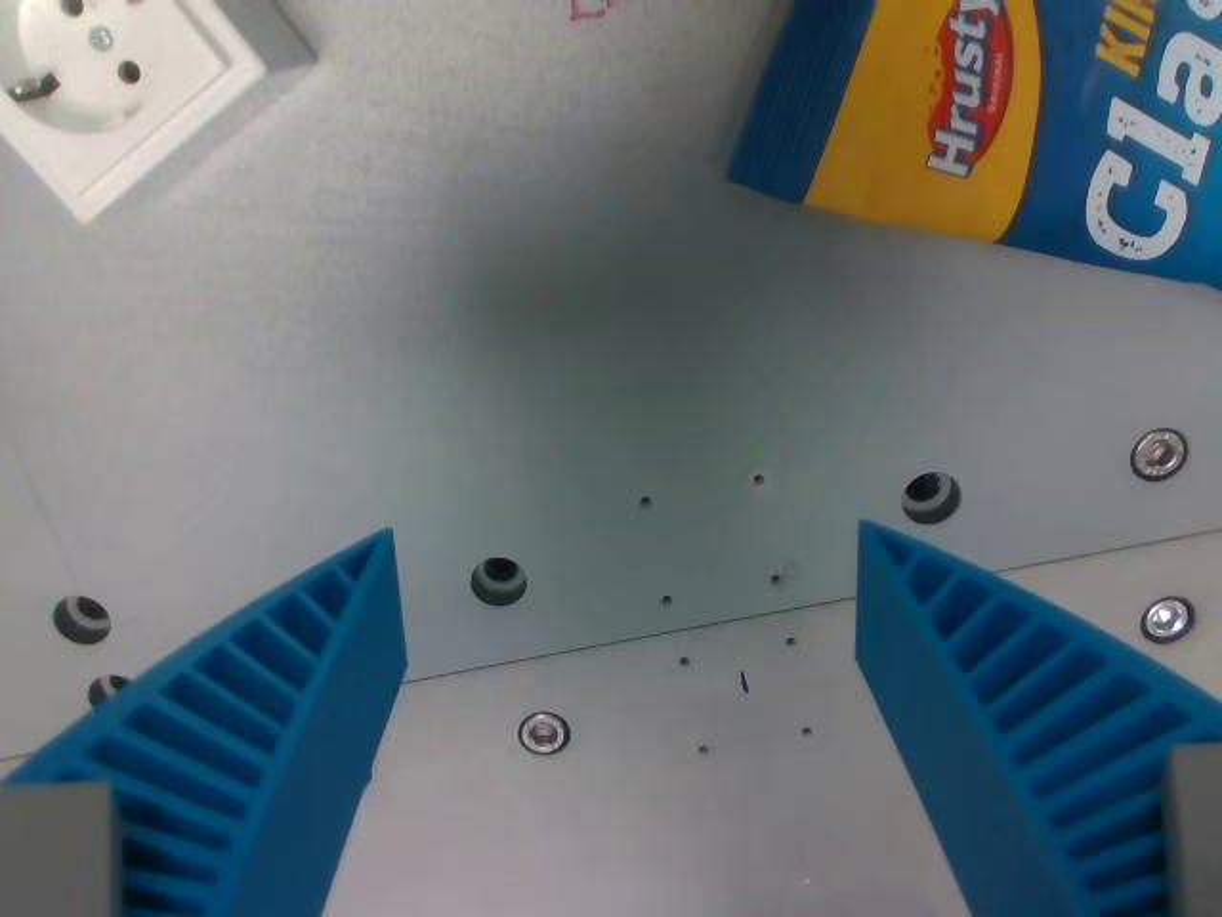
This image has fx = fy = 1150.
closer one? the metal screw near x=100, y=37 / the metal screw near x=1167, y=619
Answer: the metal screw near x=100, y=37
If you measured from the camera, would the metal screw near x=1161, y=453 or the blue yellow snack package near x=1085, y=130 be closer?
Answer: the blue yellow snack package
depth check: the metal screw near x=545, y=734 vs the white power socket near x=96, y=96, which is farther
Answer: the metal screw
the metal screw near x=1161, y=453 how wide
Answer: about 1.7cm
